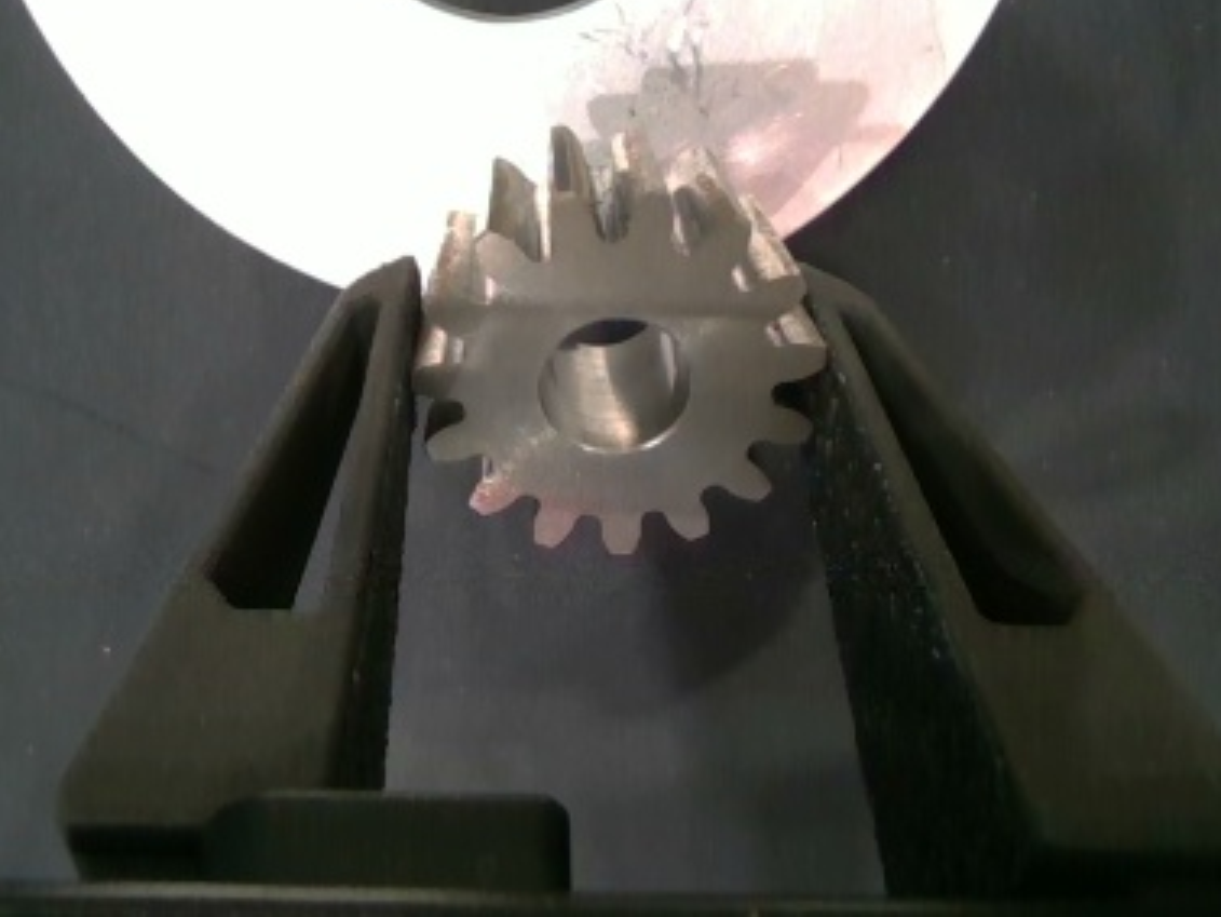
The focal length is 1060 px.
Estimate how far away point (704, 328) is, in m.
0.104
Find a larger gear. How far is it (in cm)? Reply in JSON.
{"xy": [545, 380], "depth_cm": 11.0}
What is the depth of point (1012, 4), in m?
0.152
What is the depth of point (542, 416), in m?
0.108
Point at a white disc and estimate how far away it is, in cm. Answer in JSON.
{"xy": [322, 102], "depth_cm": 15.4}
